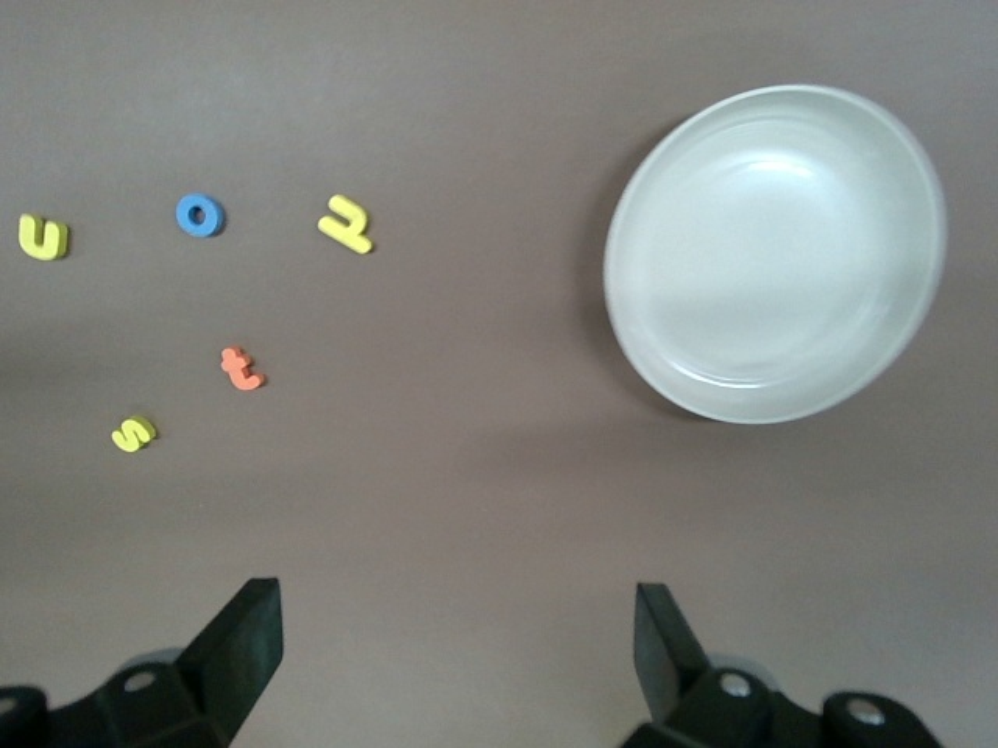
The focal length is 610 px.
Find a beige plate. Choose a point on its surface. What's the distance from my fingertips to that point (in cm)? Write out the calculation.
Where the fingertips would meet: at (463, 595), depth ~ 16.4 cm
Beige plate: at (775, 253), depth ~ 37.2 cm
Ahead = object depth - fingertip depth = 37.2 - 16.4 = 20.8 cm
Right of the fingertips ~ 18.0 cm
Down from the fingertips ~ -13.6 cm
Distance = sqrt(ahead**2 + right**2 + down**2) = sqrt(20.8**2 + 18.0**2 + (-13.6)**2) = 30.7 cm
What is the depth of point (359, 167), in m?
0.363
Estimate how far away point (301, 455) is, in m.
0.418
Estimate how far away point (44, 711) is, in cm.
10.5
